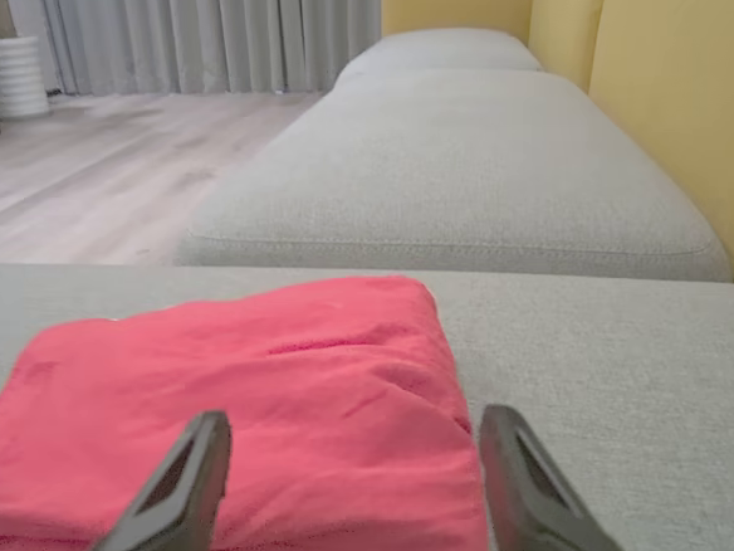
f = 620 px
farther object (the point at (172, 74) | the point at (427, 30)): the point at (172, 74)
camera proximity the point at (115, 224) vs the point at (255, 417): the point at (255, 417)
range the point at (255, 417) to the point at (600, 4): 1.57 meters
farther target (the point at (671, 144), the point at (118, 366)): the point at (671, 144)
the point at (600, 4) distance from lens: 1.51 meters
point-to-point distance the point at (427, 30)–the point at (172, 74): 1.82 meters
